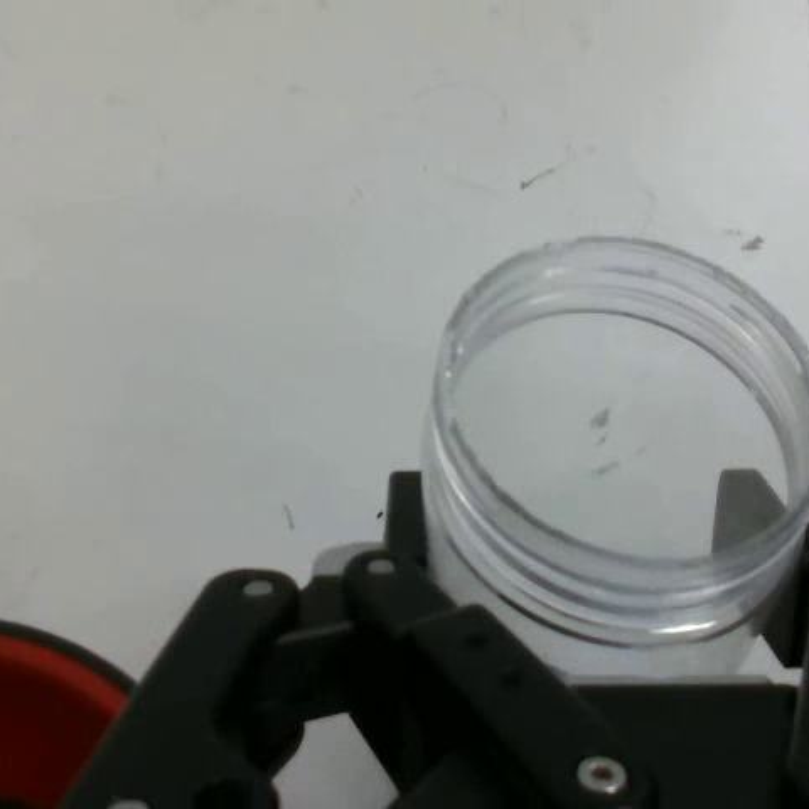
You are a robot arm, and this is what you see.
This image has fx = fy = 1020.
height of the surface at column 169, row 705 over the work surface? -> Its height is 17.9cm.
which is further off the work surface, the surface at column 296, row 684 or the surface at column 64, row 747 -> It's the surface at column 296, row 684.
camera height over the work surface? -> The camera is at 29.1cm.
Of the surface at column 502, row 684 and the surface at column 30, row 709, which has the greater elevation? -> It's the surface at column 502, row 684.
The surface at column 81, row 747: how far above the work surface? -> Its height is 4.3cm.
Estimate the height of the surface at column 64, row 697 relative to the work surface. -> Its height is 5.6cm.
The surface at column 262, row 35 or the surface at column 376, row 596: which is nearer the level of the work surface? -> The surface at column 262, row 35 is lower.
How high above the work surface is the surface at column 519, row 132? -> It's 0.0cm up.
